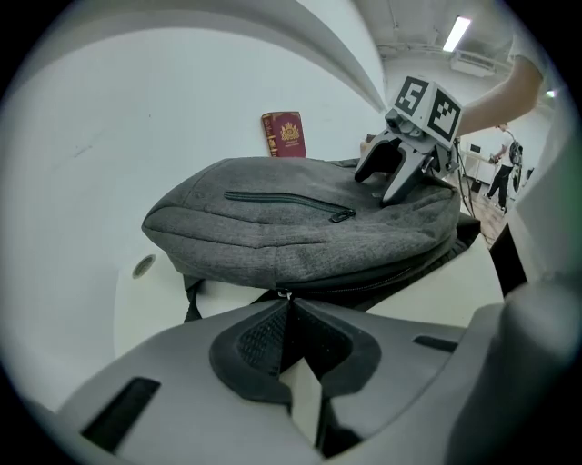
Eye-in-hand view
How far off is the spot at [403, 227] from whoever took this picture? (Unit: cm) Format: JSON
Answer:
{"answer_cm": 11.8}
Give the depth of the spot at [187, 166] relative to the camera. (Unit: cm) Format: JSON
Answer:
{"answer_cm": 29.4}
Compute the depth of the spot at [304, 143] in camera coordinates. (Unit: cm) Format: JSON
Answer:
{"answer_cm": 53.4}
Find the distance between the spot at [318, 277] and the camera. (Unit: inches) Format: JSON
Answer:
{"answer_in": 3.7}
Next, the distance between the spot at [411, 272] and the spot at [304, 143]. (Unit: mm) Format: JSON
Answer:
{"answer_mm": 611}
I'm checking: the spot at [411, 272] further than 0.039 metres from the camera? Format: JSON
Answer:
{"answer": true}
